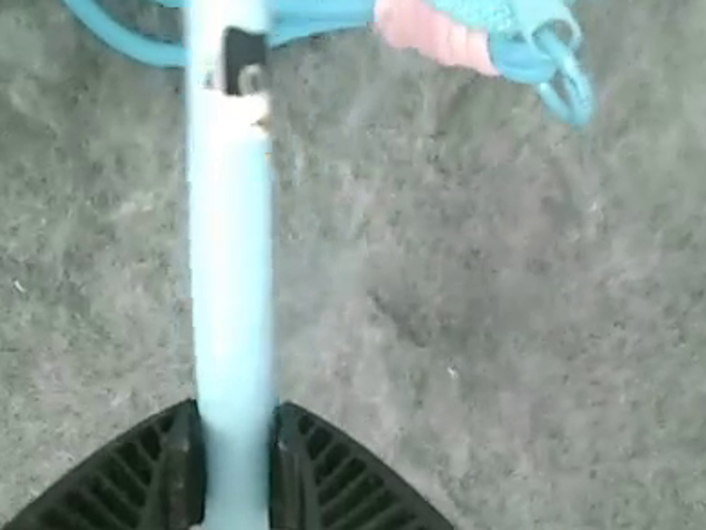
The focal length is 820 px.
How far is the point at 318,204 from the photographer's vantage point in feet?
0.74

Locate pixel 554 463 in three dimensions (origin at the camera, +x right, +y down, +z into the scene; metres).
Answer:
(0.060, 0.059, 0.247)

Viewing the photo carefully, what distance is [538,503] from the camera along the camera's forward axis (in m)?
0.25

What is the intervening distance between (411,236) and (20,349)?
0.370 feet

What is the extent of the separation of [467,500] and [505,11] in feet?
0.48

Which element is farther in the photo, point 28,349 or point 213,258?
point 28,349

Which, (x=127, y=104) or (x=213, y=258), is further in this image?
(x=127, y=104)

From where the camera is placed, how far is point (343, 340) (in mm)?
231

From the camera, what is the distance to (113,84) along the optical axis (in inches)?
8.37

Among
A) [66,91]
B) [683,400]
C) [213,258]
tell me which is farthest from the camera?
[683,400]

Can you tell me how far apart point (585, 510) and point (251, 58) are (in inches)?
7.35

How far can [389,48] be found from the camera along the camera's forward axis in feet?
0.72

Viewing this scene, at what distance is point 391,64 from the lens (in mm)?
221

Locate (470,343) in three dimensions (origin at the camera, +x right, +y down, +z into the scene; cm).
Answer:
(3.4, 2.3, 23.7)

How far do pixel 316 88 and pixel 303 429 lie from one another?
117 millimetres

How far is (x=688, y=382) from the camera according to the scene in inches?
9.74

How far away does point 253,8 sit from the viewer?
120mm

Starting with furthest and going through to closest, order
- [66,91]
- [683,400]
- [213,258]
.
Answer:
[683,400] > [66,91] > [213,258]

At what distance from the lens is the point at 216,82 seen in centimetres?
12.0

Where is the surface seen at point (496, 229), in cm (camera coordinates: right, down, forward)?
(4.0, -1.0, 23.2)

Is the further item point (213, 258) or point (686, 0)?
point (686, 0)

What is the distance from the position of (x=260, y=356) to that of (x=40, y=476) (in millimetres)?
131

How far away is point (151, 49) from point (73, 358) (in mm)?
86
